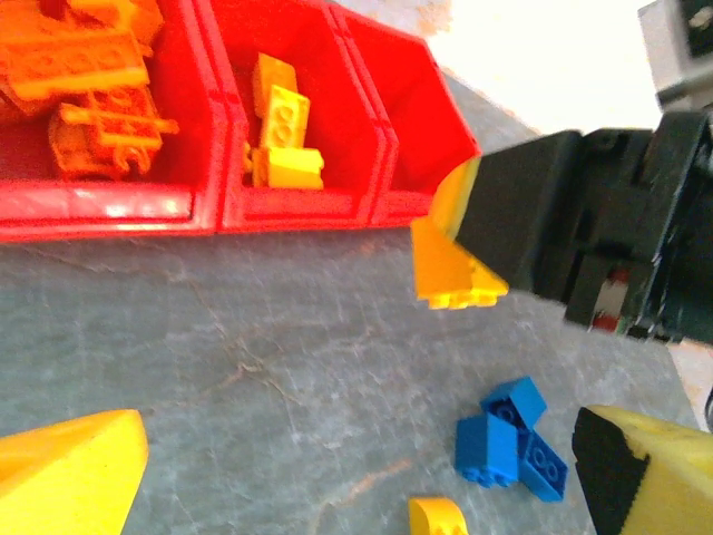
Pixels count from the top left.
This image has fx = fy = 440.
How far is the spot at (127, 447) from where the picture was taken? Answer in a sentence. Along the camera's viewing axis, the spot at (127, 447) is 8.9 centimeters out.
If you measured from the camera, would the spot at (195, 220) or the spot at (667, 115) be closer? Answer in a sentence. Of the spot at (667, 115) and the spot at (195, 220), the one nearer the lens is the spot at (667, 115).
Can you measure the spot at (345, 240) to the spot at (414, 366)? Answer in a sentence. The straight-line distance between the spot at (345, 240) and the spot at (414, 366) is 11.5 centimeters.
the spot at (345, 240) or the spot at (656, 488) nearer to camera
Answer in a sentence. The nearer to the camera, of the spot at (345, 240) and the spot at (656, 488), is the spot at (656, 488).
